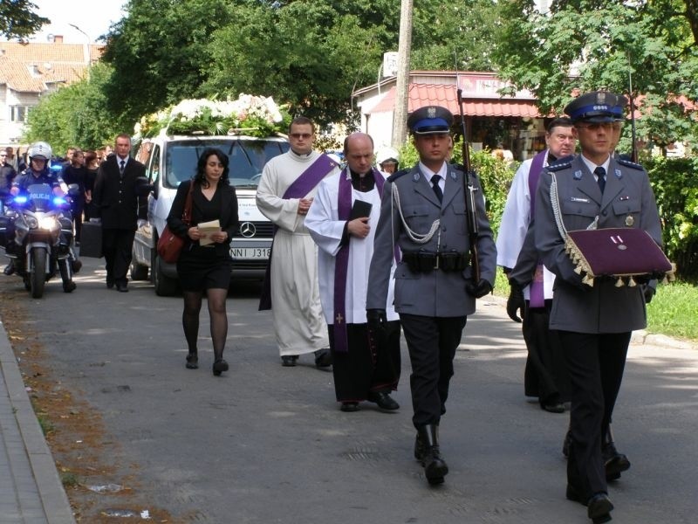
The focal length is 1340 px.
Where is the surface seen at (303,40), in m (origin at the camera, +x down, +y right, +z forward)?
(-5.86, -1.21, 35.50)

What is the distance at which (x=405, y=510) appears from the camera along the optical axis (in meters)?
6.22

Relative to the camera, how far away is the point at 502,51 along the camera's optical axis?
63.6 feet

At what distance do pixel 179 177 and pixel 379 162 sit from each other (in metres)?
2.54

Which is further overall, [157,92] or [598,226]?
[157,92]

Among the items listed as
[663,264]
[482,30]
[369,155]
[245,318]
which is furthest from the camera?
[482,30]

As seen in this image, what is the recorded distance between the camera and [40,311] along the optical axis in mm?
14664

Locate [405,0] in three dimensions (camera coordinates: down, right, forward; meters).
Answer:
(-4.59, 0.99, 23.53)

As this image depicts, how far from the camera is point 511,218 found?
867 centimetres

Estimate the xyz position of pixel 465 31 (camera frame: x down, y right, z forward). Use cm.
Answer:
(-1255, 633, 7288)

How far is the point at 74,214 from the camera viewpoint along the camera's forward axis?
2350 cm

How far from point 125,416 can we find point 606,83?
34.6ft

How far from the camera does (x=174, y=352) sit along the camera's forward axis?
38.0ft

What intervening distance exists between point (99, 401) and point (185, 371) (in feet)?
4.65

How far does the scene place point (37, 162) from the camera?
1648cm

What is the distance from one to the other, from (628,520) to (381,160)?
1103 cm

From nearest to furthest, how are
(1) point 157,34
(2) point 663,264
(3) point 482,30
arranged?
1. (2) point 663,264
2. (1) point 157,34
3. (3) point 482,30

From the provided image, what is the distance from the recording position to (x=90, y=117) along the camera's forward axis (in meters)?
65.2

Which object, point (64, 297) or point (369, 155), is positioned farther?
point (64, 297)

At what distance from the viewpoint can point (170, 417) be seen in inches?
337

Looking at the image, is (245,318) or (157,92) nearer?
(245,318)

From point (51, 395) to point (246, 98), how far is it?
8967 mm

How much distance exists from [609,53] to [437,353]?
39.0 ft
